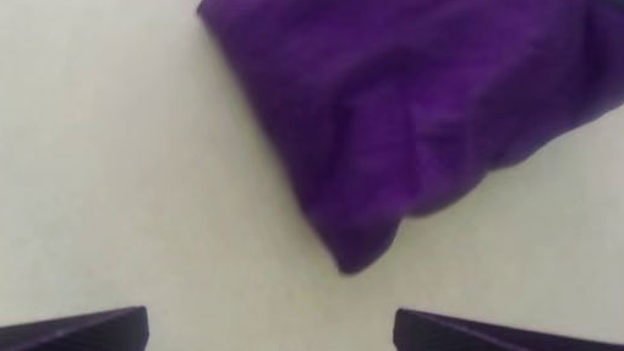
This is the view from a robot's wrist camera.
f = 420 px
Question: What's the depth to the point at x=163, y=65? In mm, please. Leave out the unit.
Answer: 240

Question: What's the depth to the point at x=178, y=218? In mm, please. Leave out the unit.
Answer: 239

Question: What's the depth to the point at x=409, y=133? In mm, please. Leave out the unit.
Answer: 259

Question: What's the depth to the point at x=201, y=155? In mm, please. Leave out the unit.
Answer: 245

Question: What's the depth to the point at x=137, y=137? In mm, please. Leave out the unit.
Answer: 234

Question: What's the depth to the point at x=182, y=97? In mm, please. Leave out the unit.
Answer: 243

